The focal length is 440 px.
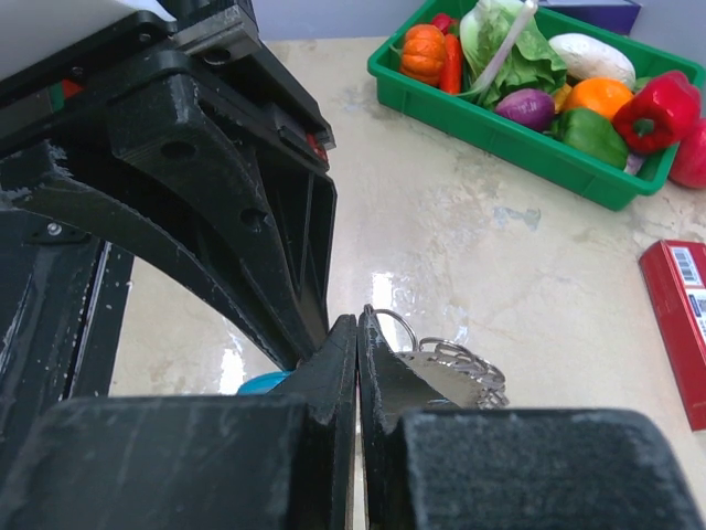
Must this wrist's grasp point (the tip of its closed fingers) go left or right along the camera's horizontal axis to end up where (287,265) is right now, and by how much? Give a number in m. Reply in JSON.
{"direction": "left", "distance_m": 0.026}

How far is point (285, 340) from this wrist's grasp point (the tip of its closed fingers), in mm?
40

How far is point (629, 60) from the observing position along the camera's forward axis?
1.889ft

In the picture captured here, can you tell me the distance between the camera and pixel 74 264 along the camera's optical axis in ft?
1.53

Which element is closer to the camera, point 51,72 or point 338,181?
point 51,72

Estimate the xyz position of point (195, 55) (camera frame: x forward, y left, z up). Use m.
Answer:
(0.102, 0.039, 0.051)

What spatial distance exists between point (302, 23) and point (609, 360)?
2.040ft

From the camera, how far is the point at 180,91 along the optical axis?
3.74 inches

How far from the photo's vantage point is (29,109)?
0.10 meters

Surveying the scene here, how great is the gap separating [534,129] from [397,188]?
0.17 m

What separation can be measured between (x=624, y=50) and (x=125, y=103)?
67.3cm

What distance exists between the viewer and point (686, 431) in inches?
15.67

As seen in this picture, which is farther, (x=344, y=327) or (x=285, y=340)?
(x=285, y=340)

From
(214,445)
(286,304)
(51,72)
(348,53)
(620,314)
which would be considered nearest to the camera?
(214,445)

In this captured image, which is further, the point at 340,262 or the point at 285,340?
the point at 340,262

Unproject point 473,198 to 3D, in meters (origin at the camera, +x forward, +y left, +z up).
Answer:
(0.522, -0.135, 0.088)

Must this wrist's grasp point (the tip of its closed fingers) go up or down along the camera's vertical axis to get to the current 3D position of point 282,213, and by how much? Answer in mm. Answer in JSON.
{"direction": "up", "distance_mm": 40}

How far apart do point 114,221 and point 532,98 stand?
49.3cm

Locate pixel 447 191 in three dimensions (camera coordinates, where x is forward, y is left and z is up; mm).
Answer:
(526, -104, 97)

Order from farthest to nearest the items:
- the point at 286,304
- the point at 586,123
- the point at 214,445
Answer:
the point at 586,123 → the point at 286,304 → the point at 214,445

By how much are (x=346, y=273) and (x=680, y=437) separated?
0.35 m

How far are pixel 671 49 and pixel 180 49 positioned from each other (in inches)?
29.11

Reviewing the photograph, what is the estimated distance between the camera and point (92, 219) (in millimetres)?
121

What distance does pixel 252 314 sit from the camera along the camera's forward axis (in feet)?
0.53

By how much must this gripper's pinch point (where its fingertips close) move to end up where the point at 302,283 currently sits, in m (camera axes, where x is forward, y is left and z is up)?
(0.017, 0.021, 0.014)

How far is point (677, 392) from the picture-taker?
0.41 meters

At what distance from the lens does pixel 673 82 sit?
457 millimetres
